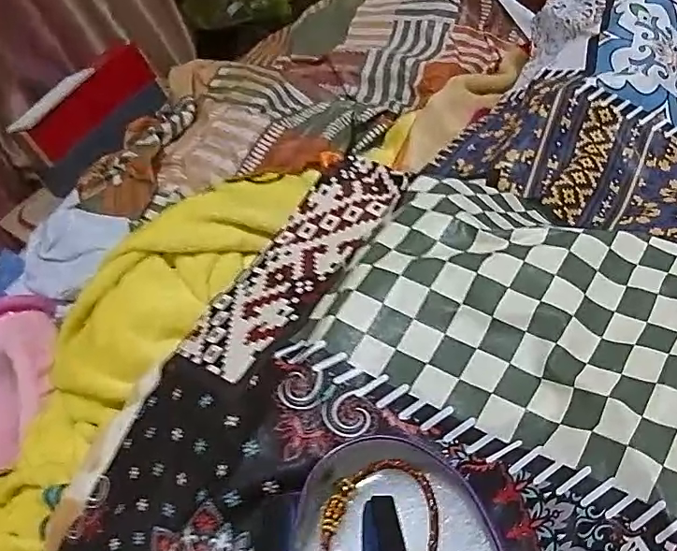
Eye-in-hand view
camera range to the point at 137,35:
1.514m
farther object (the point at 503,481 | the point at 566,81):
the point at 566,81
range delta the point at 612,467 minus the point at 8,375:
-0.359m
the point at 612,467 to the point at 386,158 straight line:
0.391m
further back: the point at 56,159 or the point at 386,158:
the point at 56,159
